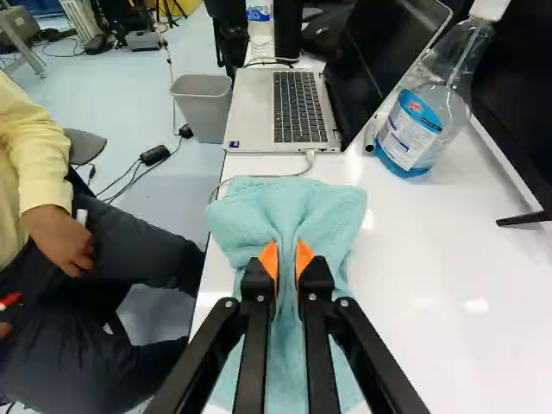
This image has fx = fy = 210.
Work out how far the green towel seen at column 333, row 211 is from the camera's viewpoint.
Options: 364 mm | 139 mm | 86 mm | 225 mm
Answer: 225 mm
Now determine: the open laptop seen at column 249, row 112 or the grey bin seen at column 200, row 102, which is farther from the camera?
Options: the grey bin | the open laptop
Answer: the grey bin
Check which of pixel column 365, row 96 and pixel column 183, row 41 is farther from the camera.
Options: pixel column 183, row 41 | pixel column 365, row 96
Answer: pixel column 183, row 41
Verify: pixel column 90, row 394 has smaller depth from the camera than pixel column 97, row 274.
Options: No | Yes
Answer: Yes
Quick one: depth of pixel column 357, row 354?
Options: 189 mm | 103 mm | 56 mm
Answer: 103 mm
how far away is pixel column 380, row 134 from the camera in this shot
Options: 120 mm | 211 mm | 371 mm
Answer: 371 mm
What's the spatial distance between the green towel seen at column 333, row 211 and the open laptop seen at column 249, row 112?
Options: 73 mm | 154 mm | 326 mm | 34 mm
Answer: 326 mm
